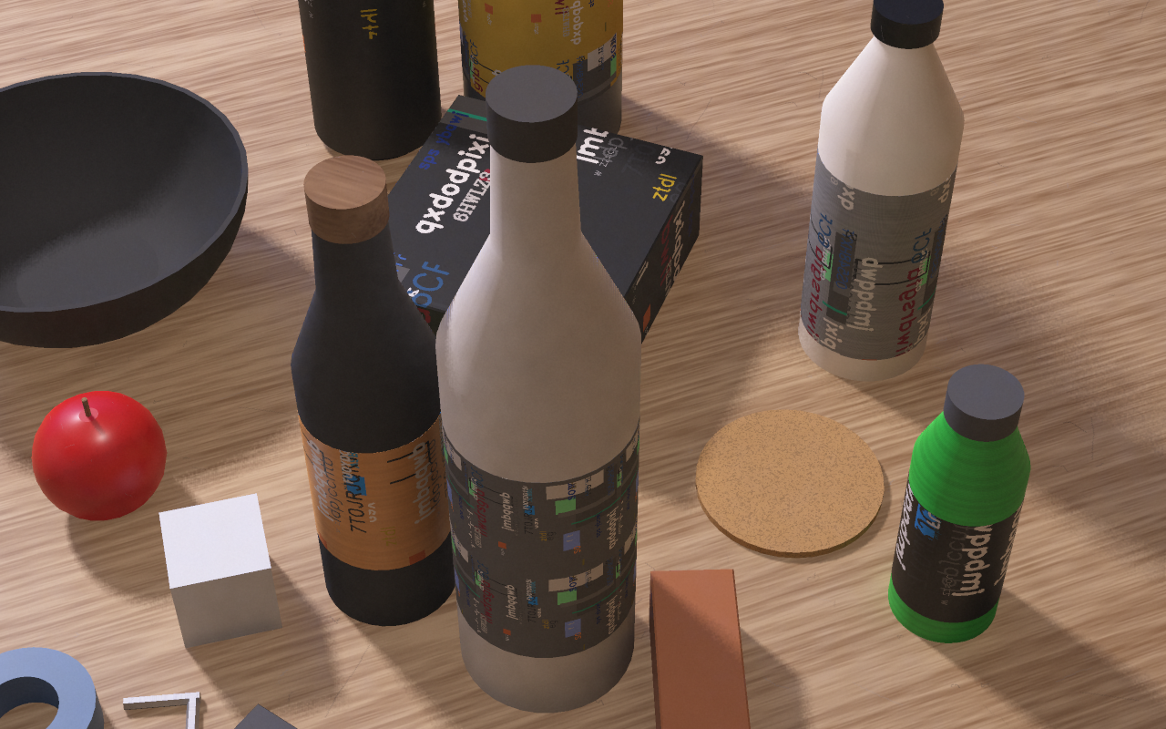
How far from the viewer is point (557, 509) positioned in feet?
2.41

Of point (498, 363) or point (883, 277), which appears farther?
point (883, 277)

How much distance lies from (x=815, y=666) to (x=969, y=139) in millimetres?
371

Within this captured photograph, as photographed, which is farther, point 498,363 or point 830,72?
point 830,72

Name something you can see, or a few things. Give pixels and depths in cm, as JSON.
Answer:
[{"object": "bottle", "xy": [370, 409], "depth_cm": 76.2}, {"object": "bowl", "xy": [110, 204], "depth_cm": 104.6}]

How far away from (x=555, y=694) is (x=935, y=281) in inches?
11.03

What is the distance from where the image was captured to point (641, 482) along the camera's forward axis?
36.19 inches

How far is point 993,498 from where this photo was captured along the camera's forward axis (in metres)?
0.79

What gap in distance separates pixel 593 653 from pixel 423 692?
0.265ft

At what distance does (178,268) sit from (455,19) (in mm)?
313

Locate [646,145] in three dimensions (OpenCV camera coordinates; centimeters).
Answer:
(3.2, -11.2, 100.2)

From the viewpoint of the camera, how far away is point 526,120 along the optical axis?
63.0 centimetres

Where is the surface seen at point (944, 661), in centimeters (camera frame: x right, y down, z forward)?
(15.6, 12.8, 84.8)

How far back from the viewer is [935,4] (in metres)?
0.84

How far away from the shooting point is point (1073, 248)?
103.0cm

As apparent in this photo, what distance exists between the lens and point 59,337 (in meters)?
0.93

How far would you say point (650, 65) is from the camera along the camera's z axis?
113.9 centimetres

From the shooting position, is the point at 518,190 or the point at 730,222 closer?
the point at 518,190
